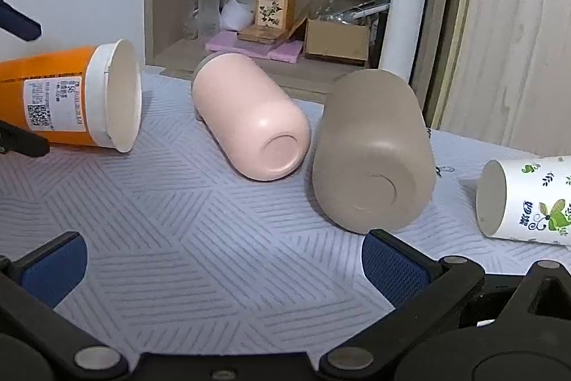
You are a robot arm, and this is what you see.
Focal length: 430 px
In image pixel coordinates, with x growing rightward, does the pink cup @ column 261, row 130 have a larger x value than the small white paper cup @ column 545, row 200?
no
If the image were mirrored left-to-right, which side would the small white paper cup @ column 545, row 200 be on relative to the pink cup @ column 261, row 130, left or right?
left
